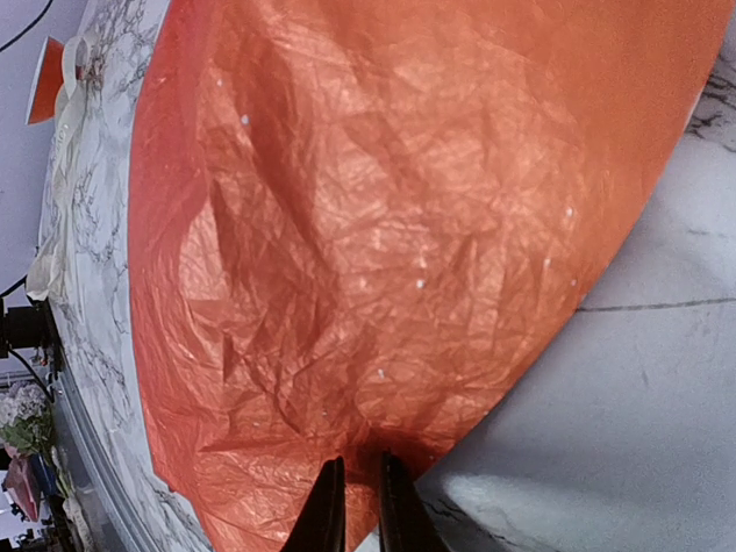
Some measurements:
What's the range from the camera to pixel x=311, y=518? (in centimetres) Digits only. 6.7
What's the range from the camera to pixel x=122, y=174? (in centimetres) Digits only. 21.4
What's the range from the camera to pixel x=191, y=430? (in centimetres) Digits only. 13.3
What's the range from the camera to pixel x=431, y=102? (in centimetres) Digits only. 8.1
